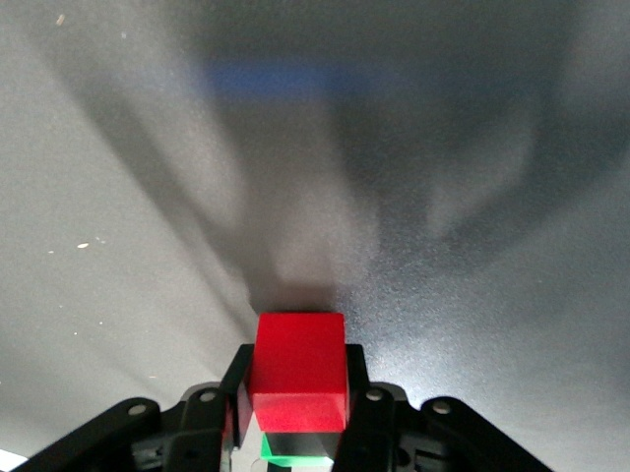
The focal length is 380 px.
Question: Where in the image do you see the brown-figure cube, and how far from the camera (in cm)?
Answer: No brown-figure cube in view, so I can't say.

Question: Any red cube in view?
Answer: Yep

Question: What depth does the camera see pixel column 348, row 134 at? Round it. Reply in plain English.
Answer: Close to 10 centimetres.

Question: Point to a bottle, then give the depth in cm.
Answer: I can't see the bottle here.

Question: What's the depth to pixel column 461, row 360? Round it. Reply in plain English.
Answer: Around 18 centimetres.

